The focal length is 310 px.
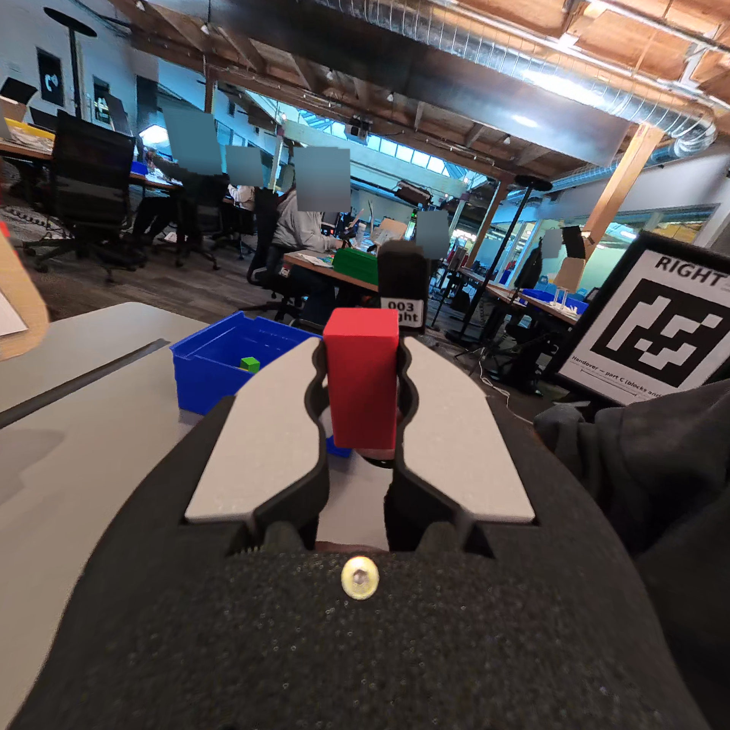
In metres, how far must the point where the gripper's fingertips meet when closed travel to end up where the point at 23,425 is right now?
0.455

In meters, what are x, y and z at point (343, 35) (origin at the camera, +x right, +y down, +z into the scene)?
(-0.220, -3.366, 3.133)

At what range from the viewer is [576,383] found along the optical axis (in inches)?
24.95

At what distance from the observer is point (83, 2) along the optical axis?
491.6 cm

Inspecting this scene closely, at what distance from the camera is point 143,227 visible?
3.300 metres

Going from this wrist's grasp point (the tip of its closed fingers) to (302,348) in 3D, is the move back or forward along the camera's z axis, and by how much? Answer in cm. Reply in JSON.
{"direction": "back", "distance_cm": 2.7}

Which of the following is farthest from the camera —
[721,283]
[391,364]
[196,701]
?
[721,283]

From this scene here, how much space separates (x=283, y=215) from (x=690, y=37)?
3291mm

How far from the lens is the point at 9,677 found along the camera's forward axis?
197 millimetres

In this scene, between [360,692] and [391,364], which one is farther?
[391,364]

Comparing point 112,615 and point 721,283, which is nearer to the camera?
point 112,615

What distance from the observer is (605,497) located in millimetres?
340

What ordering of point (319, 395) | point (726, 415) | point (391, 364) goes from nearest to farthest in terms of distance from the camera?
point (319, 395) < point (391, 364) < point (726, 415)

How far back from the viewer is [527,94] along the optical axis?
3.206 meters

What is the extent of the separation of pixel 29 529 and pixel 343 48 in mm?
4585

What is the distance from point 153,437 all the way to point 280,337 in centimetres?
27.5

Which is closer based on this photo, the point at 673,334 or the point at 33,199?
the point at 673,334

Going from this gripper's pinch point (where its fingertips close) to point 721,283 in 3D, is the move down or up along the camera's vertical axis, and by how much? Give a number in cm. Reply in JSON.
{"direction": "up", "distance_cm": 12.4}

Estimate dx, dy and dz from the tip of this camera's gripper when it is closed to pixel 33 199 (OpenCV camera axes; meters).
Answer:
(-2.231, -1.108, 1.920)

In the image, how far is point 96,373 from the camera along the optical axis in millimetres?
468

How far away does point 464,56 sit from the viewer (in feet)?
9.325

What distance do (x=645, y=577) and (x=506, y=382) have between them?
10.221 feet

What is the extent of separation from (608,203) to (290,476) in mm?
4687

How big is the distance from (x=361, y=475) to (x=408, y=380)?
1.240ft

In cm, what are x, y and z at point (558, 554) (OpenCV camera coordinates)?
(3.5, 3.4, 5.6)

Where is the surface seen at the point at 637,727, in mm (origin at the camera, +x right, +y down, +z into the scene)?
(32, 42, 36)

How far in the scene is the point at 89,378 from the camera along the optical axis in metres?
0.454
